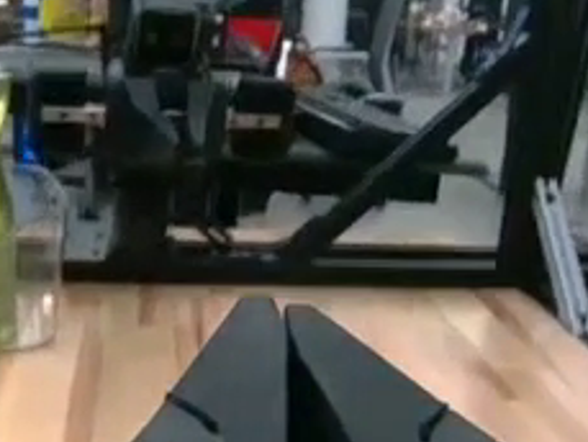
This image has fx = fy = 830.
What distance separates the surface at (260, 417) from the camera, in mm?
73 millimeters.
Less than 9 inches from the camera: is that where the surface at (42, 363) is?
No.
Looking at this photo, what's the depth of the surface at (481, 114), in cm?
77.6 centimeters.
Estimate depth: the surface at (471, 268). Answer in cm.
65.2 centimeters.
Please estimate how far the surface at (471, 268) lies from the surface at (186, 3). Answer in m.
0.297 meters.
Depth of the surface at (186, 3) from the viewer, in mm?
524 millimeters.
